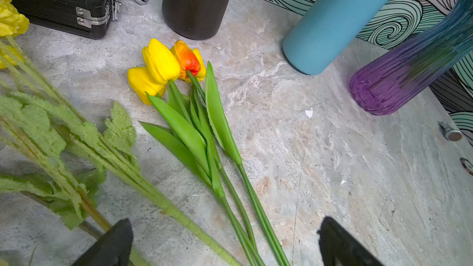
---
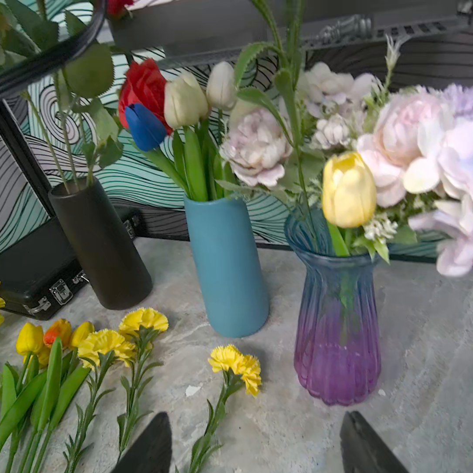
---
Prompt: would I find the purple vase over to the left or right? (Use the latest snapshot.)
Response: Right.

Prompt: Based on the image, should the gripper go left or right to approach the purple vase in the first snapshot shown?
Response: Right.

